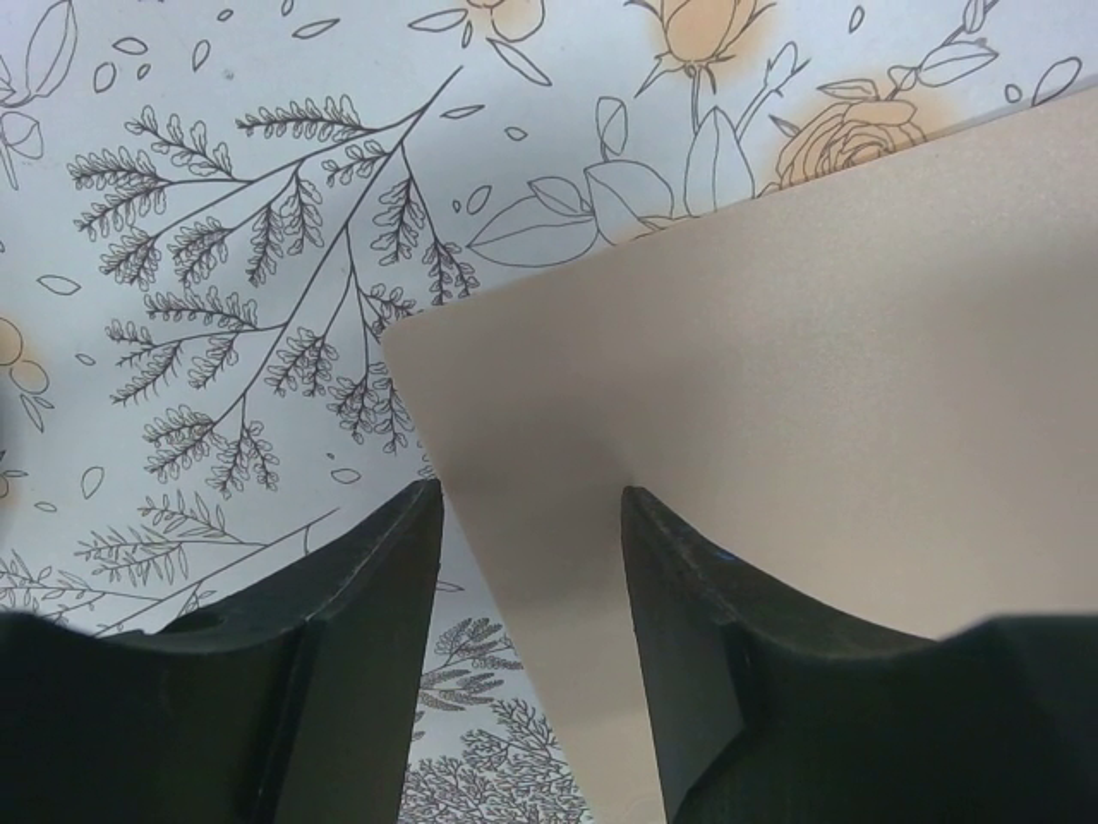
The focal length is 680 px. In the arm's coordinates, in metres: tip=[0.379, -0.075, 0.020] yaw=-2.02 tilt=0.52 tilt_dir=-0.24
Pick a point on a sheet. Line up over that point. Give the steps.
Sheet: pixel (246, 184)
Going straight down, the gripper lands at: (532, 488)
Error right in the picture ≈ -0.059 m
Error up in the picture ≈ 0.066 m
Picture right, in the arm's axes = (cos(yaw), sin(yaw)) = (cos(-2.02), sin(-2.02)) = (-0.434, -0.901)
Picture up, in the arm's axes = (-sin(yaw), cos(yaw)) = (0.901, -0.434)
Move = error right × picture right + error up × picture up = -0.059 × (-0.434, -0.901) + 0.066 × (0.901, -0.434) = (0.085, 0.025) m
Target = tip + move = (0.379, -0.075) + (0.085, 0.025) = (0.464, -0.050) m
Length of the move = √(0.085² + 0.025²) = 0.089 m
Lined up already (within 0.02 m)? 0.089 ≥ 0.02, so no
